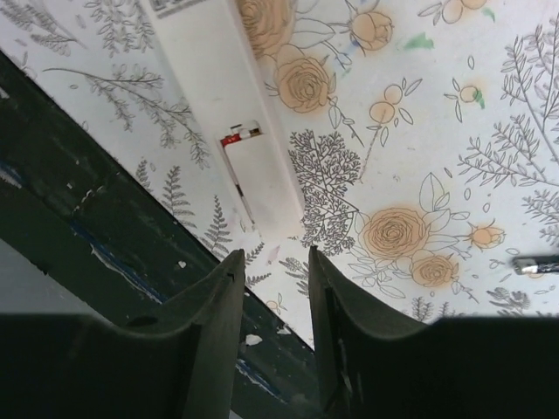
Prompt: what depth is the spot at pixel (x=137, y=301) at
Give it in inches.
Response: 10.5 in

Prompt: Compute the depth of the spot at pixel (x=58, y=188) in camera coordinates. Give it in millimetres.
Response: 224 mm

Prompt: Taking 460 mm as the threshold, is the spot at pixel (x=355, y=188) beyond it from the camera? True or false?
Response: false

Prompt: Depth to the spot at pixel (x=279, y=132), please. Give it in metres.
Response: 0.186 m

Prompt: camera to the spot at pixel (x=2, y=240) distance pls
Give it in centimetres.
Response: 24.8 cm

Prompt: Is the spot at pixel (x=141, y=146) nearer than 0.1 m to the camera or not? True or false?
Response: false

